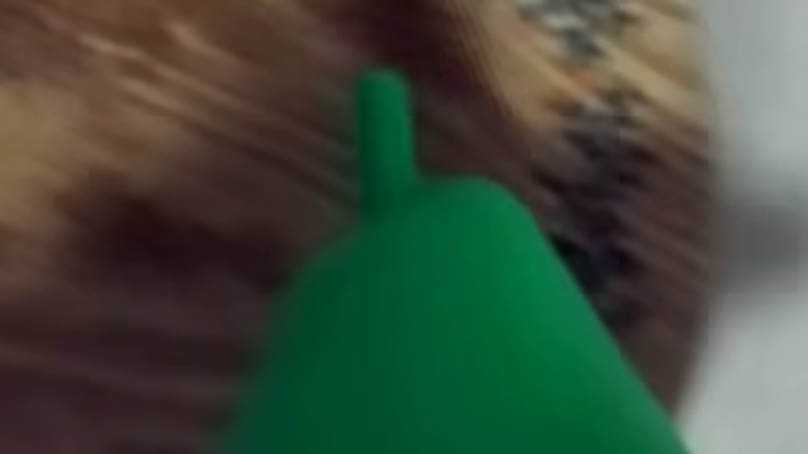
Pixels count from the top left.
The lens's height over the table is 185 mm.
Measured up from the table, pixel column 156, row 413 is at 0 mm.
